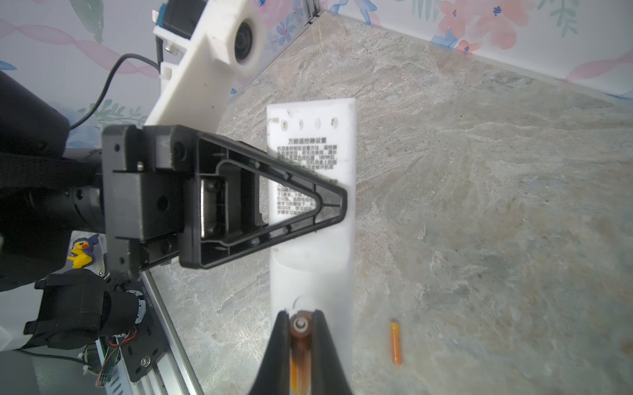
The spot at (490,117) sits 37 cm from the camera.
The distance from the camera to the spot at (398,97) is 43 cm.
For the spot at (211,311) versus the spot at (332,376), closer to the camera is the spot at (332,376).
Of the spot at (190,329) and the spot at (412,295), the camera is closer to the spot at (412,295).
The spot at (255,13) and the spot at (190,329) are 42 cm apart.
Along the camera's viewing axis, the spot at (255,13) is 13 cm out.
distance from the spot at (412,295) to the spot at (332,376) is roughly 29 cm
